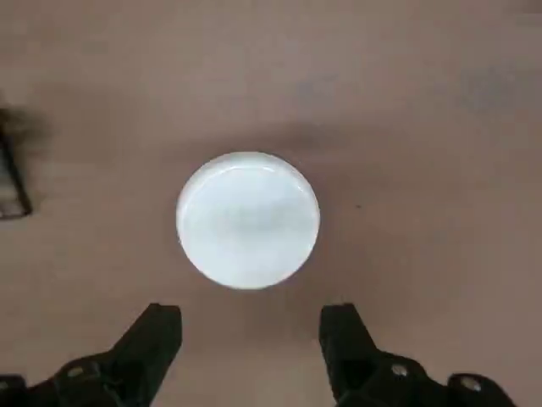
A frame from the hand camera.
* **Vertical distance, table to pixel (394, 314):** 0.0 inches.
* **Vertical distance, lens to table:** 15.9 inches.
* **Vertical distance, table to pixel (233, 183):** 1.7 inches.
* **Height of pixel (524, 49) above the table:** 0.0 inches.
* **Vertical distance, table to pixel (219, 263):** 1.7 inches.
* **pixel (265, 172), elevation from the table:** 1.7 inches.
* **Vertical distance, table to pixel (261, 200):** 1.8 inches.
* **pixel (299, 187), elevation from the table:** 1.6 inches.
